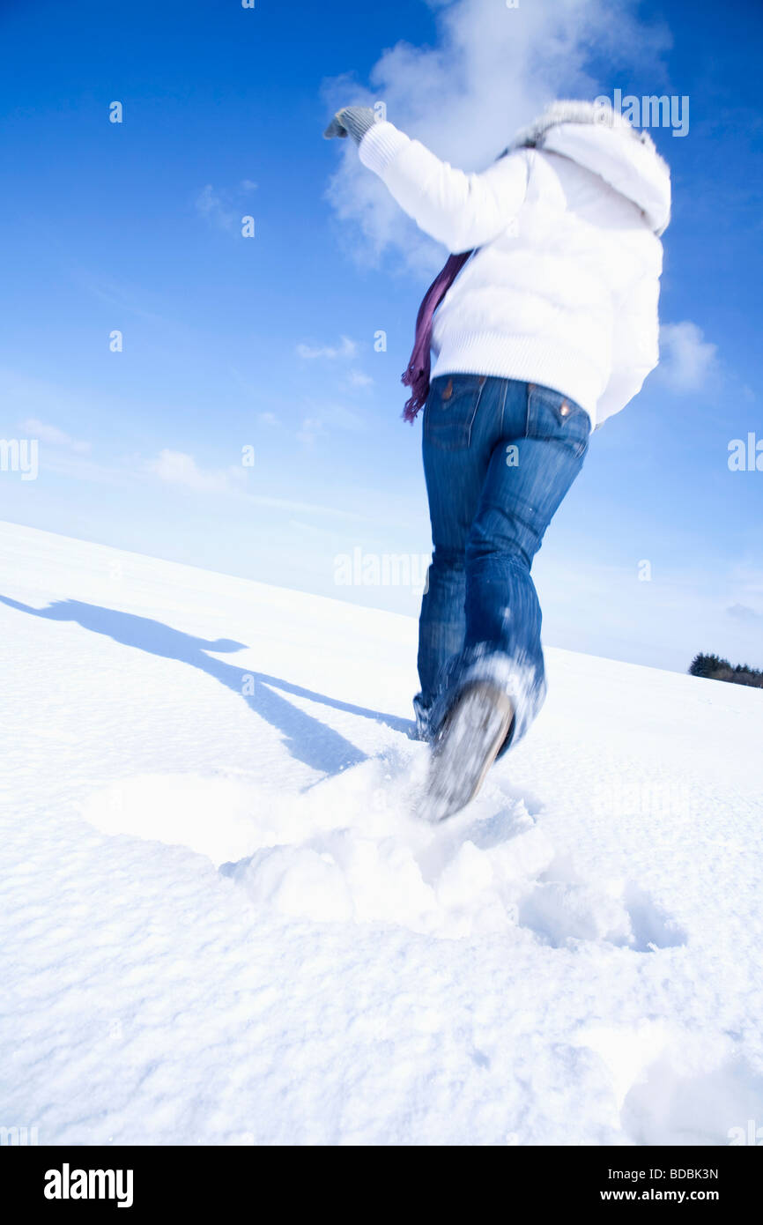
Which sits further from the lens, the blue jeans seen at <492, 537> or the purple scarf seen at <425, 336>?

the purple scarf

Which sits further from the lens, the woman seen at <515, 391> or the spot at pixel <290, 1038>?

the woman seen at <515, 391>

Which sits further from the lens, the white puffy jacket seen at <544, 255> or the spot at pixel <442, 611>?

the spot at pixel <442, 611>

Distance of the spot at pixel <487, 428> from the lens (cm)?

158.8 cm

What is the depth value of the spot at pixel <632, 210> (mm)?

1603 mm

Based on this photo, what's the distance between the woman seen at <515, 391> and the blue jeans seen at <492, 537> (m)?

0.329 m

